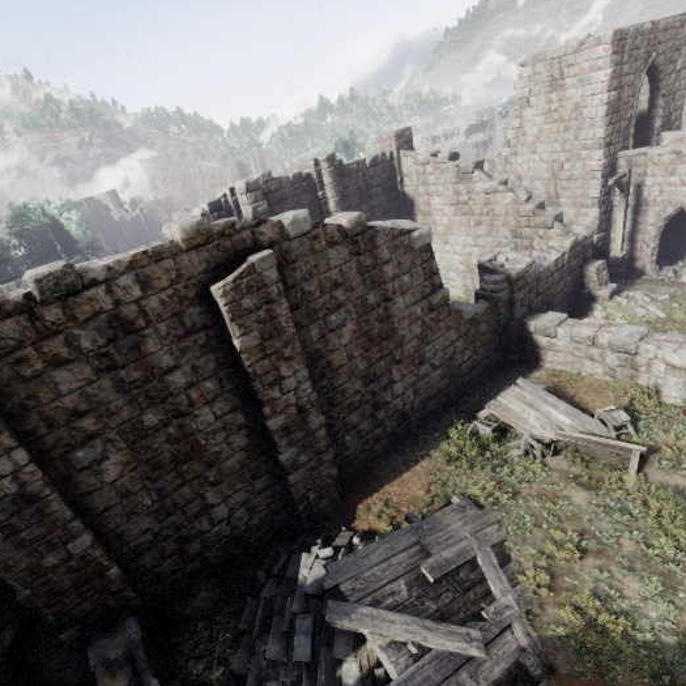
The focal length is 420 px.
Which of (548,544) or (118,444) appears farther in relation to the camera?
(548,544)

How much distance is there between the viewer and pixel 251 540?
9850mm

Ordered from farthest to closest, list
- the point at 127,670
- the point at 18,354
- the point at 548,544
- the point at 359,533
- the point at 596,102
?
the point at 596,102 → the point at 359,533 → the point at 548,544 → the point at 127,670 → the point at 18,354

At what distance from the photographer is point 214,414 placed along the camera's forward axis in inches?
333

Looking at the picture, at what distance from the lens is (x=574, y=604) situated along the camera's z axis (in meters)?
7.16

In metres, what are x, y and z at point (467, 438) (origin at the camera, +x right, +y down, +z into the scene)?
(3.31, 2.56, 11.09)

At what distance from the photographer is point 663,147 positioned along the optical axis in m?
18.1

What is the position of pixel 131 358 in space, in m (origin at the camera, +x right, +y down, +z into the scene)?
(-3.70, 0.28, 7.24)

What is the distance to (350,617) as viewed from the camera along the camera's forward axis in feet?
21.3

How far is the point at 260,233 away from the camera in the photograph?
8.25 metres

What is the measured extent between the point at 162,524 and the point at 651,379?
1298cm

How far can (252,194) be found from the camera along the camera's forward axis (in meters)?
16.7

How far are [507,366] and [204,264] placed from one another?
36.5 feet

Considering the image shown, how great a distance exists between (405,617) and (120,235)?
82991 millimetres

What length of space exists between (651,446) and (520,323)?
5526 mm

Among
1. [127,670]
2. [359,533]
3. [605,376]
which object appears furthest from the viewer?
[605,376]

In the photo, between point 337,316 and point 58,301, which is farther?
point 337,316

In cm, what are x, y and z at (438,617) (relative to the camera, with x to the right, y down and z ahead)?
(162, 467, 687)

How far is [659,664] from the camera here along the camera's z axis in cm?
619

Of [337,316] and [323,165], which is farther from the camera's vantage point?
[323,165]

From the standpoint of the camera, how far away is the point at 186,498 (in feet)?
27.9

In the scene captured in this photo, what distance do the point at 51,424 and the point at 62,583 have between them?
2928 mm

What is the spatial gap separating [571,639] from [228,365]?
7.76 metres
